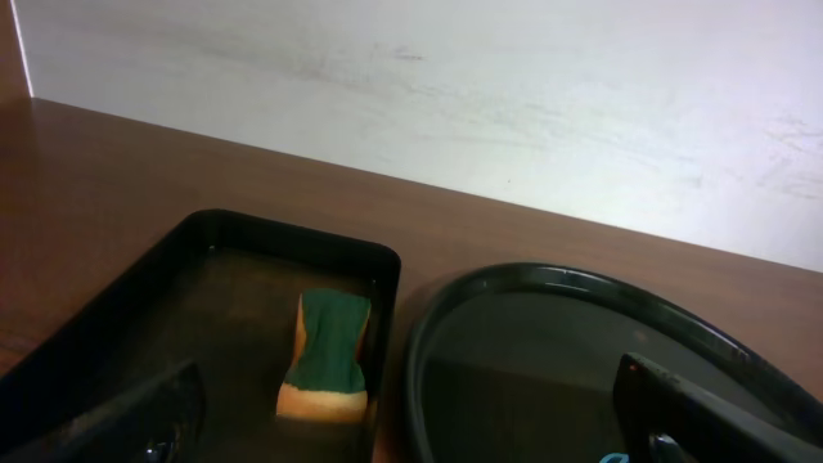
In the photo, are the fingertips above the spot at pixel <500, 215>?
No.

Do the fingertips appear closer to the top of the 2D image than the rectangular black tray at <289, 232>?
No.

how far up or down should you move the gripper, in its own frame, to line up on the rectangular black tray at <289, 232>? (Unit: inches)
Down by 3.6 in.

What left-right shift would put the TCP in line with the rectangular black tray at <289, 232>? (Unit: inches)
Left by 4.3 in.

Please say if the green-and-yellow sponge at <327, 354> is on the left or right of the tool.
Left.

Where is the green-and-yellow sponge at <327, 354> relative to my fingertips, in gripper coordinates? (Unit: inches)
Left by 2.2 in, down by 4.8 in, forward by 5.5 in.

